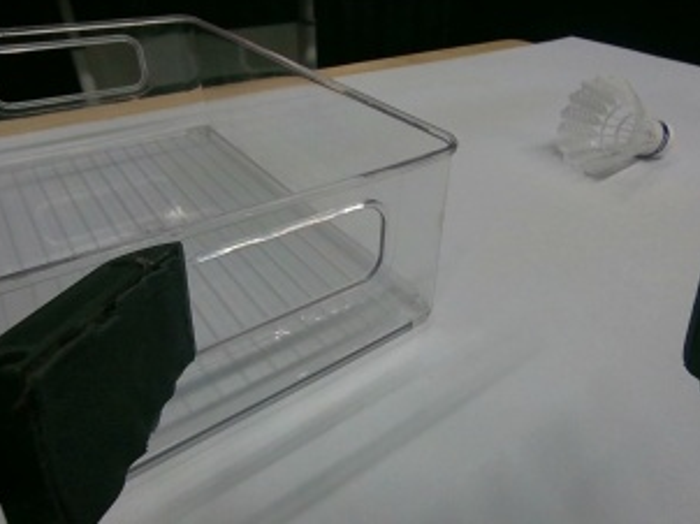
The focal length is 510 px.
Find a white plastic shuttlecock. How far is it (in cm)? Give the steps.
Position in the image: (610, 135)
Edges: (573, 95), (632, 161)
Size in pixels = sqrt((632 - 573)**2 + (161 - 95)**2) = 89 px
Actual size ~ 6.1 cm
Distance = focal length * actual size / size in pixels = 510 * 6.1 / 89 = 35.0 cm
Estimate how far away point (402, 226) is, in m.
0.17
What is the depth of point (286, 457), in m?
0.16
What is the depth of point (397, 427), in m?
0.17
